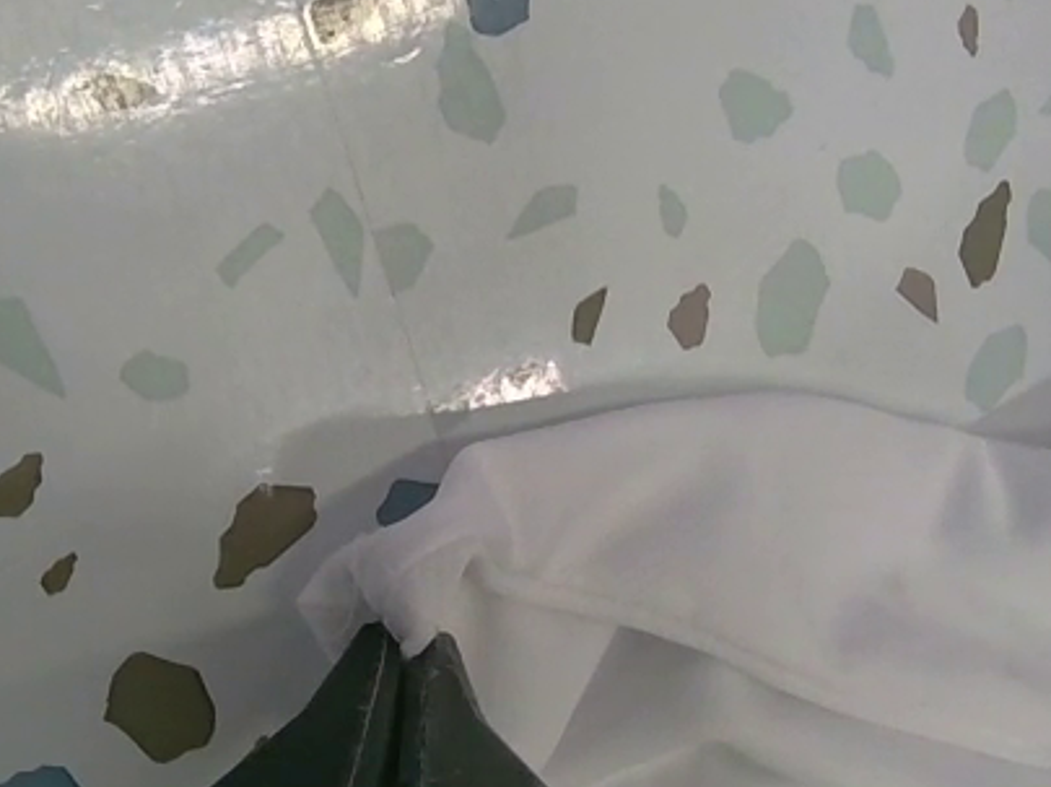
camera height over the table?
145 mm
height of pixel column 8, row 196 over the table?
0 mm
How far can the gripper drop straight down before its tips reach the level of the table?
16 mm
